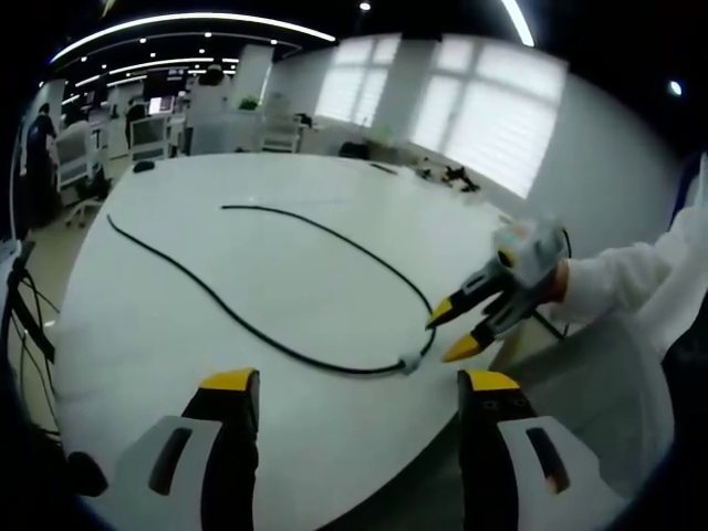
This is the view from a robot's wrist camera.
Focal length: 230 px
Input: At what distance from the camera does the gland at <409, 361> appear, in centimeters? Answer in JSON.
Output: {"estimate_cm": 27.0}
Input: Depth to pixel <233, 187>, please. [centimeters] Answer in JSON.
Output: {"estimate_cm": 57.4}
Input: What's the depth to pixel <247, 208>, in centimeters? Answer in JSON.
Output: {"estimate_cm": 49.7}
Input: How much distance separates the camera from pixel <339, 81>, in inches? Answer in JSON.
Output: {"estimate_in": 120.0}
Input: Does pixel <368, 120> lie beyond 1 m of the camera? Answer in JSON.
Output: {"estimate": true}
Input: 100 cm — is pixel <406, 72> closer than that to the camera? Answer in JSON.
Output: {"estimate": false}
